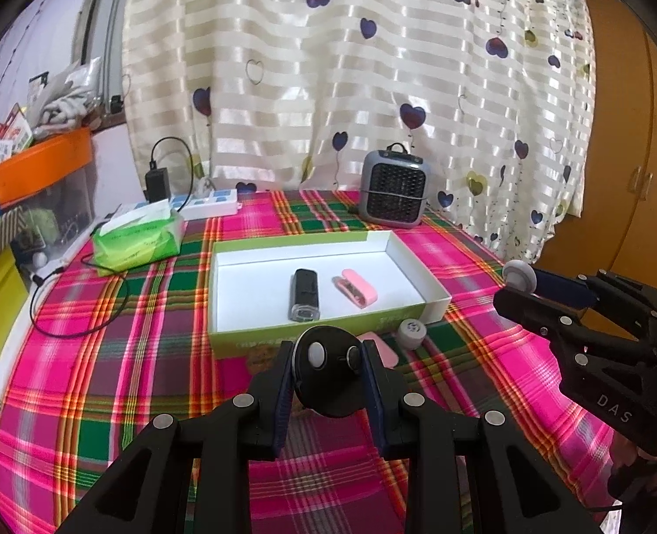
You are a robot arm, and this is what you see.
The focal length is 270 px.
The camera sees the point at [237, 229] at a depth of forty-two centimetres.
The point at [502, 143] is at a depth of sixty centimetres.
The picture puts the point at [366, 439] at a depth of seventeen centimetres.
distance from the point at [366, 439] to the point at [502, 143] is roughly eighty centimetres
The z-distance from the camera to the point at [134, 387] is seventeen centimetres.
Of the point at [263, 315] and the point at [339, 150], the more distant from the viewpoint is the point at [339, 150].
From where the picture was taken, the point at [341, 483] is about fourteen centimetres away.
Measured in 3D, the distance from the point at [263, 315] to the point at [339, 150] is forty-two centimetres.
